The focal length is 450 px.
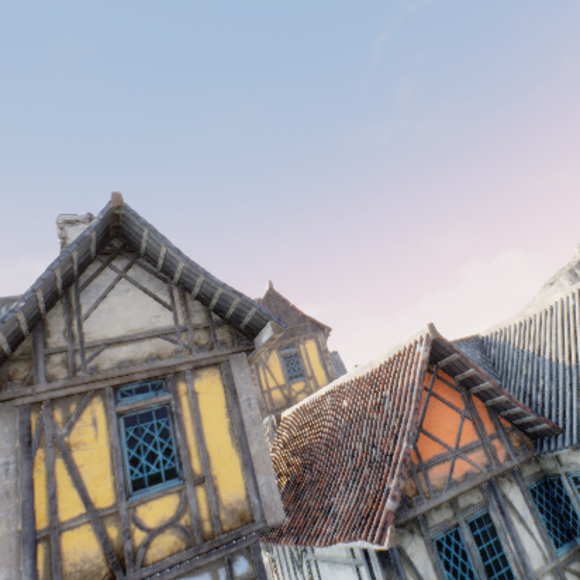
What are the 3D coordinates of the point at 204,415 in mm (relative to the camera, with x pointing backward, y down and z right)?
(-8519, 2207, -1475)

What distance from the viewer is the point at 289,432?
14863 millimetres

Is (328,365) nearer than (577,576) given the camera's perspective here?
No

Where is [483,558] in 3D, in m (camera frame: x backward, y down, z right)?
(-8.87, 5.07, 3.73)

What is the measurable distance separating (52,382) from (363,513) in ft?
18.4

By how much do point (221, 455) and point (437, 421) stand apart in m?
4.20

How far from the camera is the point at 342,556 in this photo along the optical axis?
932cm

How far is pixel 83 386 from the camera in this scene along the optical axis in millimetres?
8016

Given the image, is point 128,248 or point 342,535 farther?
point 128,248

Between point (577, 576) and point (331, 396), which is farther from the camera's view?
point (331, 396)

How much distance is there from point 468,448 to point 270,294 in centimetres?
1539

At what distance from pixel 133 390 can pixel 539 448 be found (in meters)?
8.28

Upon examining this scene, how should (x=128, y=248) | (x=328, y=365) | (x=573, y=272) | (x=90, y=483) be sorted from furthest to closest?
(x=573, y=272), (x=328, y=365), (x=128, y=248), (x=90, y=483)

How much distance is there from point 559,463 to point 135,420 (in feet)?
28.4

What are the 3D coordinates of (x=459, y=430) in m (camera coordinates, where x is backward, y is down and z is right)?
(-9.18, 2.81, 3.46)

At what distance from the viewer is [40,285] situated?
734 centimetres

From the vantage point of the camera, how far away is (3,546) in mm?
6983

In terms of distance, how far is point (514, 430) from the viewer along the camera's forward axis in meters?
9.68

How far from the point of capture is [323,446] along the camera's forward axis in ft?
38.2

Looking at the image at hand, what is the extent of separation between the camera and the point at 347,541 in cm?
820

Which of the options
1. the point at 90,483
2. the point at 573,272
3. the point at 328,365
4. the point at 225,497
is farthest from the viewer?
the point at 573,272

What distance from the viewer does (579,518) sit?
949 cm

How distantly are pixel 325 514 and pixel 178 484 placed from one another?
10.9ft
